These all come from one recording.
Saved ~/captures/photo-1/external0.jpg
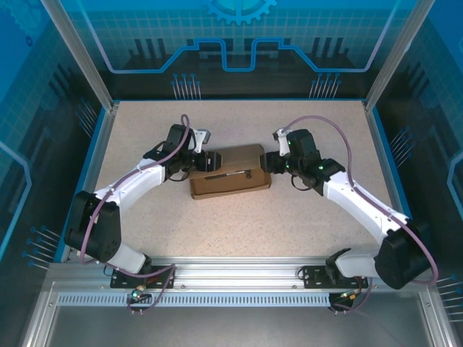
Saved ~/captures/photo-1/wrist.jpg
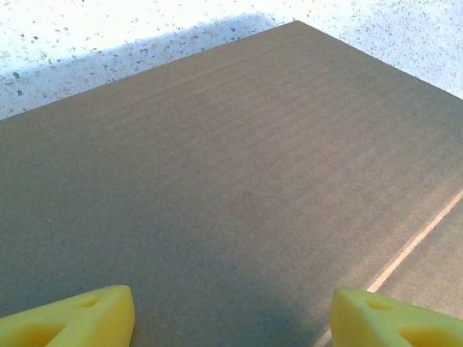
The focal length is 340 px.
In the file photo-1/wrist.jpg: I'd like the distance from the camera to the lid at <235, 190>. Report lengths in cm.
13.4

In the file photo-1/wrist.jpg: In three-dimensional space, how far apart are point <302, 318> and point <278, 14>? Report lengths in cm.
28.9

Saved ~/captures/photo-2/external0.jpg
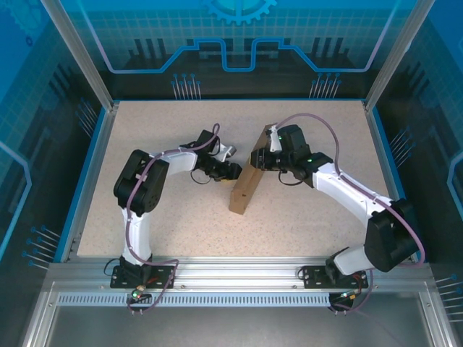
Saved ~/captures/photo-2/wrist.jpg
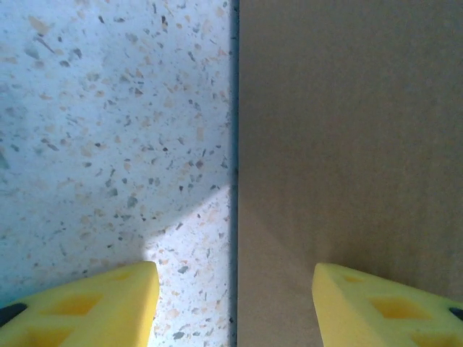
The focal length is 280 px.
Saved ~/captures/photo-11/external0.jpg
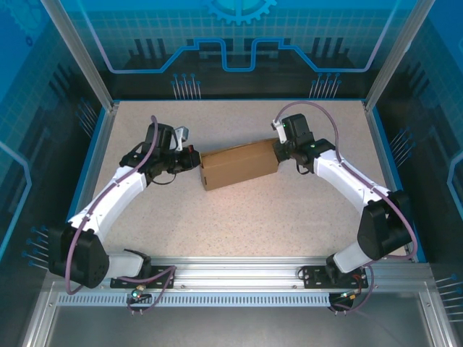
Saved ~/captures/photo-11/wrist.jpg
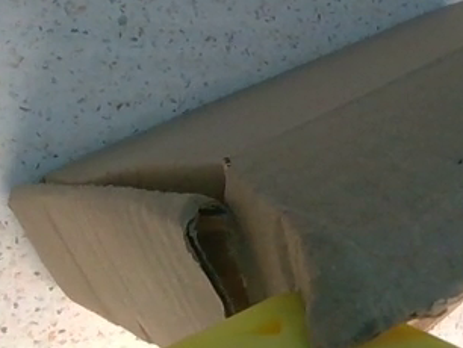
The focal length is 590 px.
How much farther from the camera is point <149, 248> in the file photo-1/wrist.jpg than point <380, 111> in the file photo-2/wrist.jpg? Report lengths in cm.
3.4

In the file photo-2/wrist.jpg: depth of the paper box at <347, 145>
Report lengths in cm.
8.7

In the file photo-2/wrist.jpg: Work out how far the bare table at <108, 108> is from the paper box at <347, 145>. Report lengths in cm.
7.3

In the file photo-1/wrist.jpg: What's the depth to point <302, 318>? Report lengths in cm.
10.1

